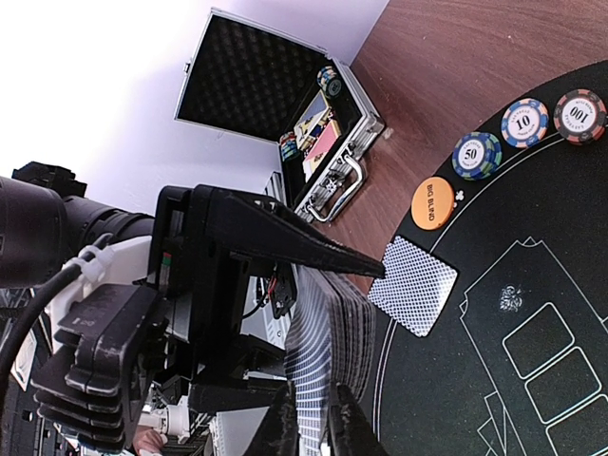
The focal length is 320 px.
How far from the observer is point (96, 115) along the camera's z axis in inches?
19.52

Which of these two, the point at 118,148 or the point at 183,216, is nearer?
the point at 183,216

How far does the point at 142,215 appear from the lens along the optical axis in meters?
0.167

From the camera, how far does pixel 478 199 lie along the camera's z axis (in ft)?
0.765

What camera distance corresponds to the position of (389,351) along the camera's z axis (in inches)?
11.13

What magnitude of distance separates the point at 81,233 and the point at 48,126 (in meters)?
0.544

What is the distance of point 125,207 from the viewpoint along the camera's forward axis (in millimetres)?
657

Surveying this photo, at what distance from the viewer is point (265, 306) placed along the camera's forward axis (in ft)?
1.836

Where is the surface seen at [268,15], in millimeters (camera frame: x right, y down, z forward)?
(-68, -351, 459)

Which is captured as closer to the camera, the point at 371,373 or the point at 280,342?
the point at 371,373

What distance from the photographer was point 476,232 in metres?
0.229

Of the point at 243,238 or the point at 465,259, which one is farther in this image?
the point at 465,259

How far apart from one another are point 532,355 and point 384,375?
0.487 feet

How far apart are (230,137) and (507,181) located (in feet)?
1.697

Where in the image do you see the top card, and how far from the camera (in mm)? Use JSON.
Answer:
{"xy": [318, 379], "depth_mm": 100}

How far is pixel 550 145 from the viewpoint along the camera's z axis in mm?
180

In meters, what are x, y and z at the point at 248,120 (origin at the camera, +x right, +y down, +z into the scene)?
(-0.110, -0.192, 0.561)

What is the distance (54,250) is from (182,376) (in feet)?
0.308
